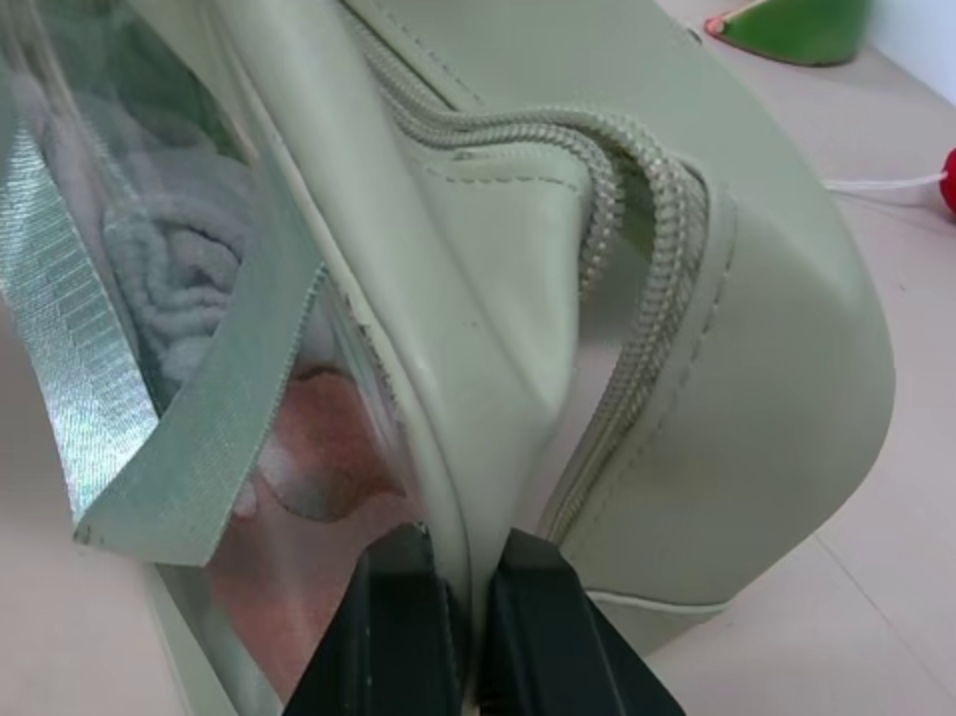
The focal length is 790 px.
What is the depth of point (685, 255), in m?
0.095
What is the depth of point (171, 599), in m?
0.207
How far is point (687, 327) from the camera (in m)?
0.100
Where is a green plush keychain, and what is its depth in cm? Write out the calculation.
Location: (829, 35)
Endpoints: (707, 25), (867, 25)
Span in pixels = 867 − 707 = 160 px
Physical span ≈ 11.4 cm
Distance = focal length × physical span ÷ span in pixels = 790 × 11.4 ÷ 160 = 56.3 cm
